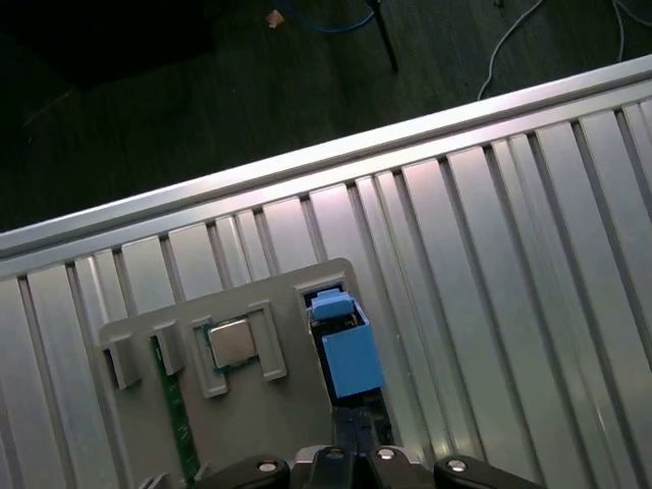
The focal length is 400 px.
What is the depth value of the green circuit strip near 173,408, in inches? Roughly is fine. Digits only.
11
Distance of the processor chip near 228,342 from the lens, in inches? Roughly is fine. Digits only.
12
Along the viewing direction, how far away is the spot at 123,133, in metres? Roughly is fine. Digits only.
1.15
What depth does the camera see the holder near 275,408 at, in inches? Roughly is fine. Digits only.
12
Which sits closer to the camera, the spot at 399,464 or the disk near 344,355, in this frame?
spot at 399,464
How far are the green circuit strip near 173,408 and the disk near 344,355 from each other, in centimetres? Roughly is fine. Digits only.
19
